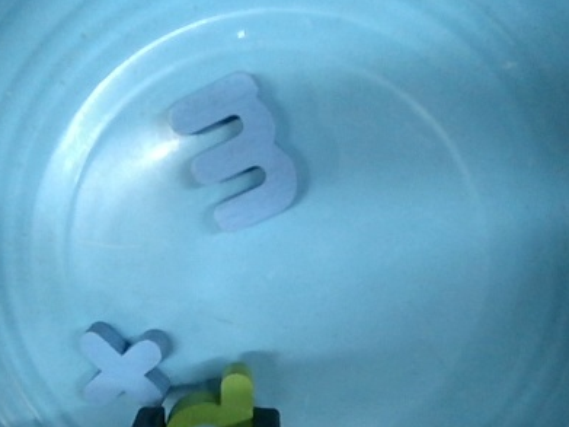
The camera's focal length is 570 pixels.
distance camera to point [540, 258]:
15cm.
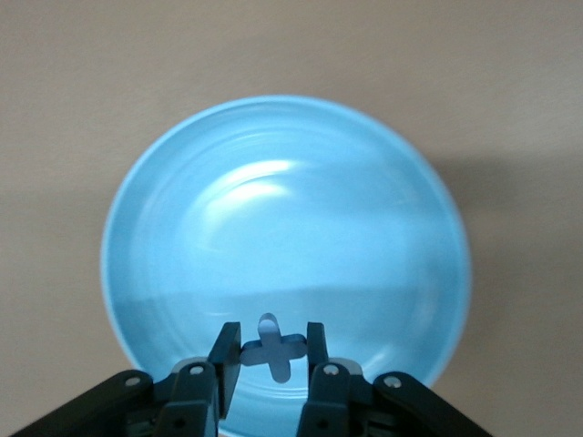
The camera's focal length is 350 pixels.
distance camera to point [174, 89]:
21cm.
